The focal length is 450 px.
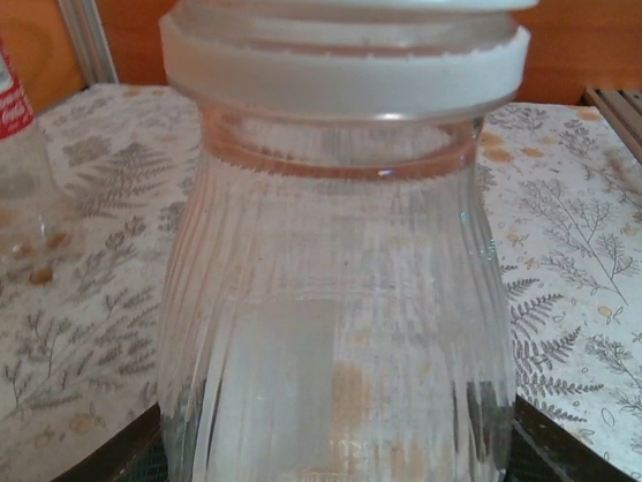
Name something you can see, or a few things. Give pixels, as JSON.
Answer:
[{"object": "clear bottle", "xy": [332, 353]}]

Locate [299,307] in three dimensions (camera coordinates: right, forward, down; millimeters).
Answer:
(-3, 70, 10)

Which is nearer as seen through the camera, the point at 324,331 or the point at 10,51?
the point at 324,331

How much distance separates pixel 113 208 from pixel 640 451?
41.3cm

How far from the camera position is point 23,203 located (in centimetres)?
30.0

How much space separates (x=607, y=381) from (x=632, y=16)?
20.79 inches

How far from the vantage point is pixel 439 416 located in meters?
0.065

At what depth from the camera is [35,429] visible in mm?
233

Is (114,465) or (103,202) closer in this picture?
(114,465)

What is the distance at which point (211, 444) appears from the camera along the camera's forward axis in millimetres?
65

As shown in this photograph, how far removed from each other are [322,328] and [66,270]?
0.327 meters

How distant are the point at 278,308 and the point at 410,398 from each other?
2.4cm

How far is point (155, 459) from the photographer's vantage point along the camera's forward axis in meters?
0.066

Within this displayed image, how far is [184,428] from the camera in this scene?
0.221 ft

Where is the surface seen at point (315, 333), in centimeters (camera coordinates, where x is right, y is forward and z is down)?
(-0.1, 6.8, 1.4)

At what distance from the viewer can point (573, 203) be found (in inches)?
15.27

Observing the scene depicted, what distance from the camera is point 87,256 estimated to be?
348mm

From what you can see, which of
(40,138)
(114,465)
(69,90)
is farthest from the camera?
(69,90)
